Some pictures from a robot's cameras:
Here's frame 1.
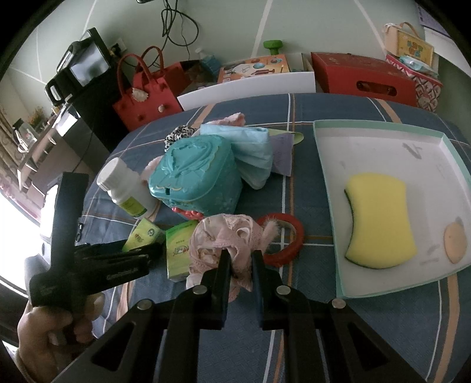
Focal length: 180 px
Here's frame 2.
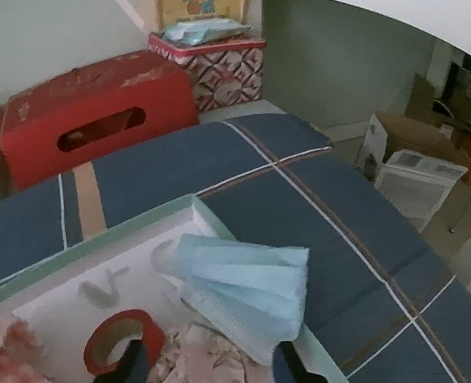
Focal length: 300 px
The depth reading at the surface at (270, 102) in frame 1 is 35 cm.
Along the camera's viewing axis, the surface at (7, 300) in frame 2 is 19 cm out.
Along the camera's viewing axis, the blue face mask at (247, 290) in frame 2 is 18 cm out.
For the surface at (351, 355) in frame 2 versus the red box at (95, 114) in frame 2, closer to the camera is the surface at (351, 355) in frame 2.
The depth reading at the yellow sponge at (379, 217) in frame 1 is 13 cm.
